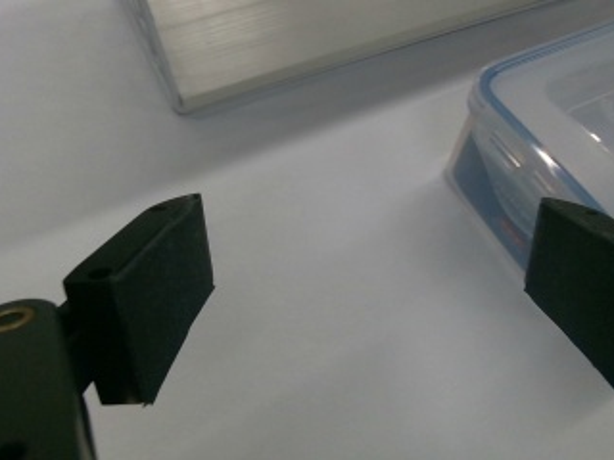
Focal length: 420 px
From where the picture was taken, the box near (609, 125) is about 172 mm away.
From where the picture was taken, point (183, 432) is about 170 mm away.
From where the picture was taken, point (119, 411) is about 174 mm away.
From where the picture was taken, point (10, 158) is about 237 mm away.
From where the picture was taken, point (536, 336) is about 192 mm away.
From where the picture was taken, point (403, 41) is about 294 mm away.
